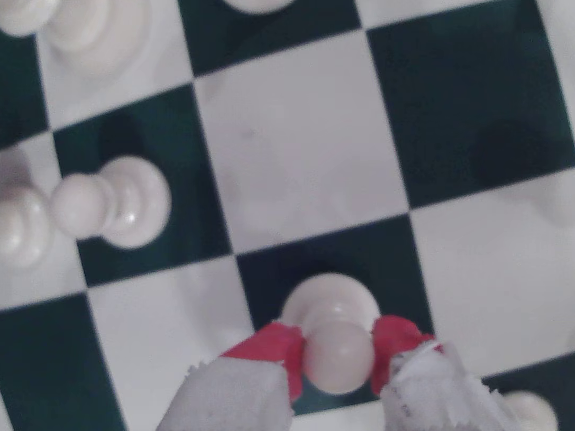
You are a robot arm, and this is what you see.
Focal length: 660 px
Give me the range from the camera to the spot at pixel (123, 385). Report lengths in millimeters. About 145 mm.
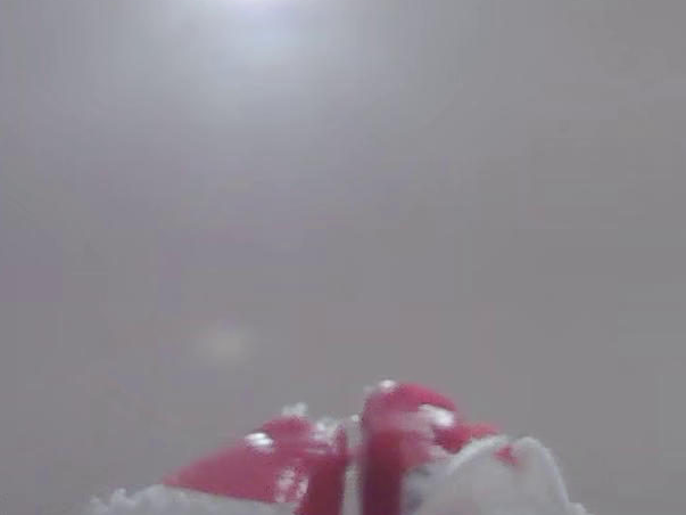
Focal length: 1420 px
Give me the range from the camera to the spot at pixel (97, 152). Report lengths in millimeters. About 412 mm.
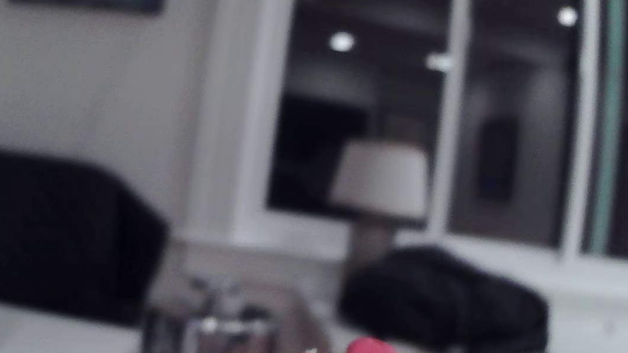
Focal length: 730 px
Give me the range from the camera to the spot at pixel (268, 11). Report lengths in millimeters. About 1306 mm.
